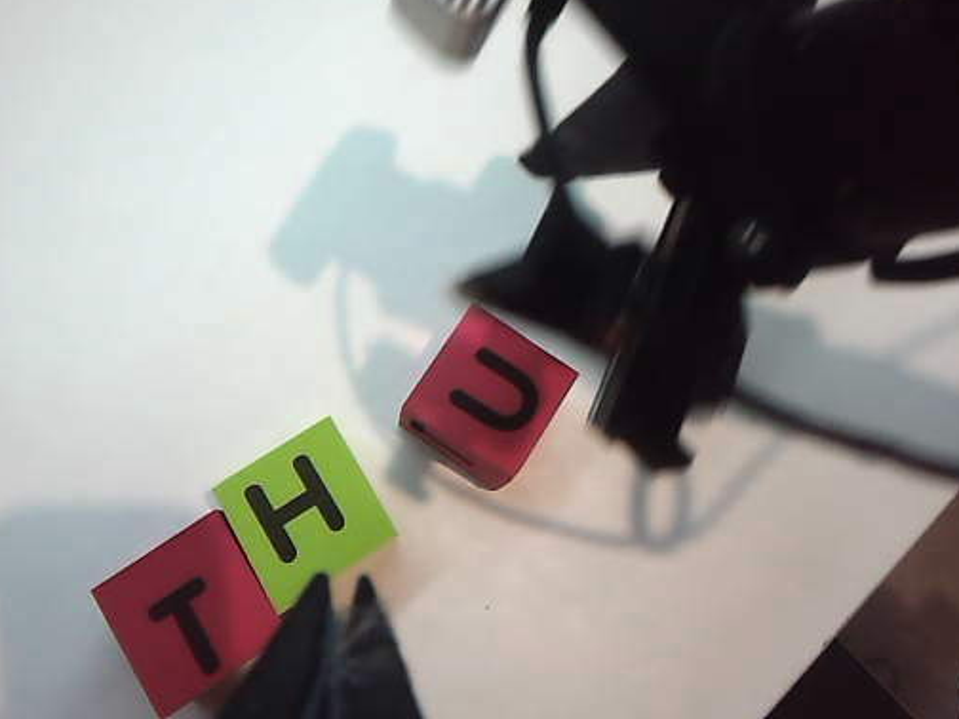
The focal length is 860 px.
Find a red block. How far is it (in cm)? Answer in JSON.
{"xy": [480, 406], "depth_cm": 32.7}
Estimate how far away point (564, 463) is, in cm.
37.8
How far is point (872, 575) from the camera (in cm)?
37.0
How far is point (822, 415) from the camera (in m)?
0.39
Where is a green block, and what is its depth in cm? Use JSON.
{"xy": [303, 508], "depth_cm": 31.9}
